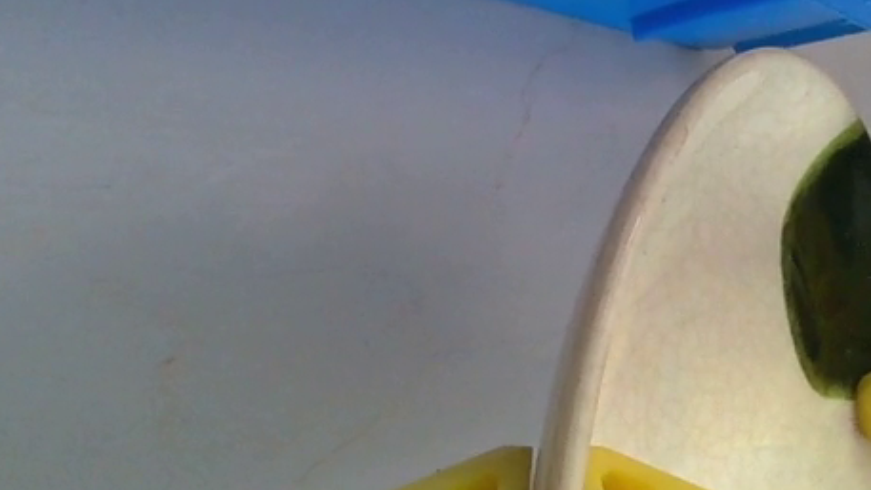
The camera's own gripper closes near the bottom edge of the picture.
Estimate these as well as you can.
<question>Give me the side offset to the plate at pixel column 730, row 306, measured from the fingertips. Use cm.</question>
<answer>Right by 3.3 cm.</answer>
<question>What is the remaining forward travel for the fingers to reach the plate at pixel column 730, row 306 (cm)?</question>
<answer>4.7 cm.</answer>
